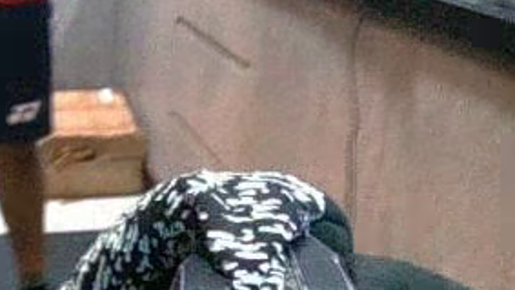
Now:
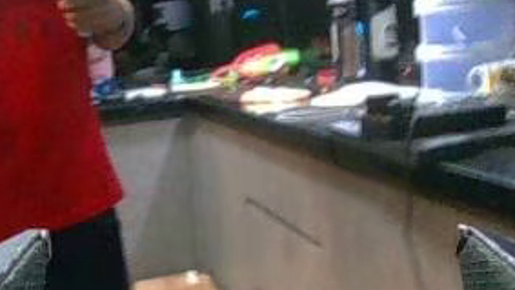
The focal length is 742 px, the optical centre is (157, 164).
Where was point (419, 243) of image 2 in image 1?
[357, 64]
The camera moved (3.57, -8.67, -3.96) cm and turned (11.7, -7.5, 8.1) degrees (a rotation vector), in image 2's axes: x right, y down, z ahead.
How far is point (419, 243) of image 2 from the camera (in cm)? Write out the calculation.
Match in image 1: (357, 64)
Lens distortion: small
Without the rotation = (357, 64) rotated by (-11.7, 7.5, -8.1) degrees = (457, 180)
Disparity in y = 180 - 243 = -63 px
Pixels from centre = 180 - 164 = 16 px
Depth = (focal length * move down - pixels from centre * move ahead) / disparity = (742 * (-8.67) - 16 * (-3.96)) / (-63) = (-6433.14 - (-63.36)) / (-63) = -6369.78 / (-63) = 101.1 cm
